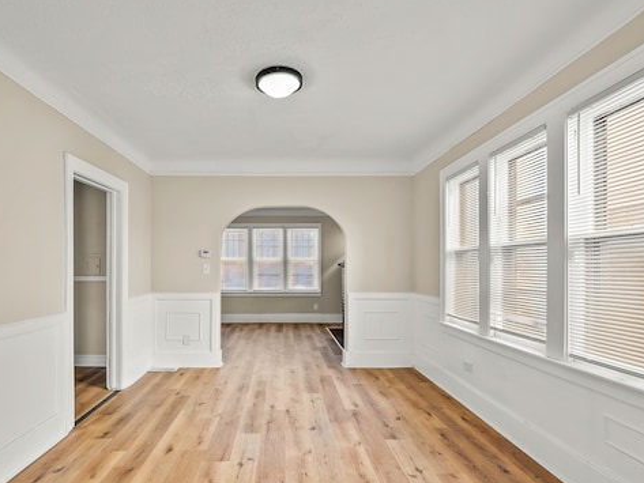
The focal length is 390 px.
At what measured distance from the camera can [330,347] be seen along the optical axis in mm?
6089

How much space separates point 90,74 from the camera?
2513 millimetres

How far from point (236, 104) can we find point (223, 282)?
5.92 m

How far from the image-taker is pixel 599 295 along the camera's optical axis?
2.25 meters

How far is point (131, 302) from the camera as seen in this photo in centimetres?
407

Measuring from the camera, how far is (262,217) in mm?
8495

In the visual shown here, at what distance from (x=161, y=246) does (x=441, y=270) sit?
3345mm

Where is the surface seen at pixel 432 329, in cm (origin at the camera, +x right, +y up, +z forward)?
(122, -100, 448)

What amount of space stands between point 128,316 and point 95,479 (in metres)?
2.04

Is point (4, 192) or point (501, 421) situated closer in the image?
point (4, 192)

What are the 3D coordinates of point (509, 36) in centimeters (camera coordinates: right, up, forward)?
(104, 115, 234)

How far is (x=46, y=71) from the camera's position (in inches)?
96.0

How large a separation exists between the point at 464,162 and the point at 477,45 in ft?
4.80

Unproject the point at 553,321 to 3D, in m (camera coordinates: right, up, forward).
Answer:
(1.41, -0.50, 2.53)

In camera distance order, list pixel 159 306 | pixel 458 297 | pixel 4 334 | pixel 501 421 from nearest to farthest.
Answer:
pixel 4 334, pixel 501 421, pixel 458 297, pixel 159 306

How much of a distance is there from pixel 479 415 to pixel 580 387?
121cm

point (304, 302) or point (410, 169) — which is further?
point (304, 302)

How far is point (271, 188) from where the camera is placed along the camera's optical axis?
16.2ft

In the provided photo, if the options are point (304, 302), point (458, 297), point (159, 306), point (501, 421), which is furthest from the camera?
point (304, 302)

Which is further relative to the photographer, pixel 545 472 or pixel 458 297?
pixel 458 297

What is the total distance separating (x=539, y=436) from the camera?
2.59 meters

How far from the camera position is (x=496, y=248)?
10.8 feet

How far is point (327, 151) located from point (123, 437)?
3.43 metres
